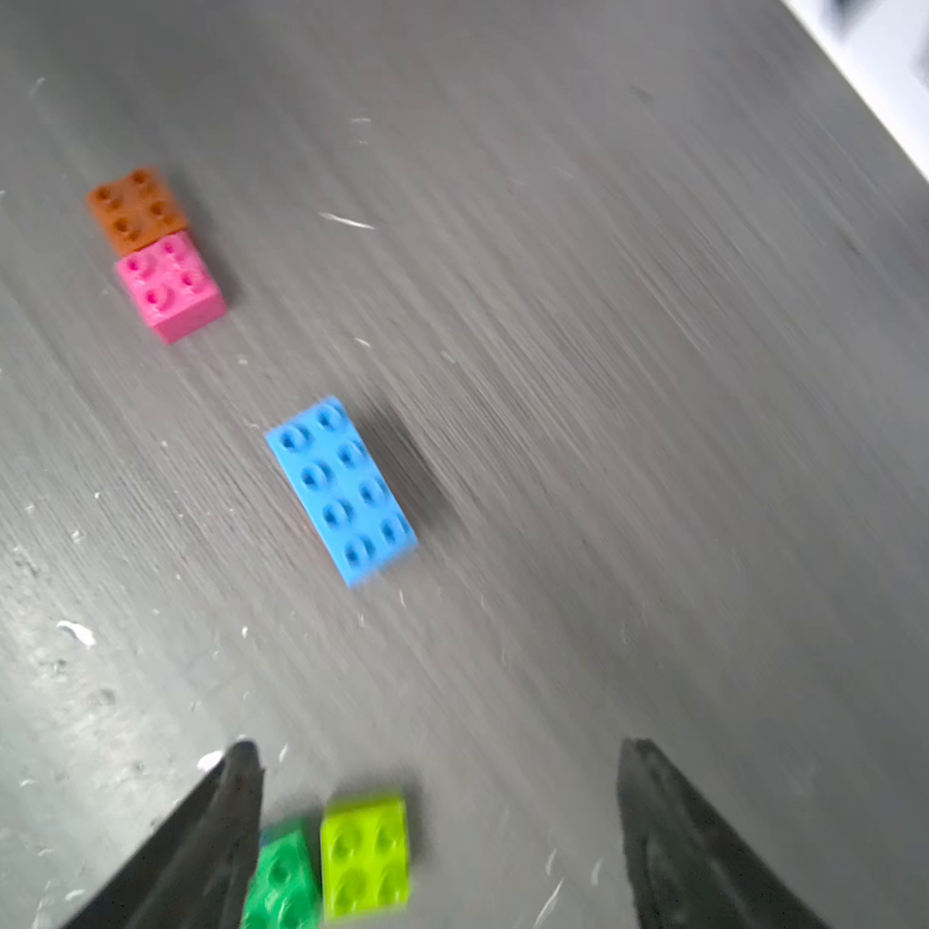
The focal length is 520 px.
Question: Which is closer to the manipulator's fingertips, the pink brick at (164, 272) or the lime-green brick at (365, 834)? Reply in plain English.
Answer: The lime-green brick sits closer.

Question: need to line the fingers up with the blue brick at (319, 450), which way, left or right? Reply in plain English.
Answer: Confirmed: left.

Question: tcp to the blue brick at (319, 450) along the approach axis, how far
Reply in plain English.
Answer: Around 12.1 centimetres forward.

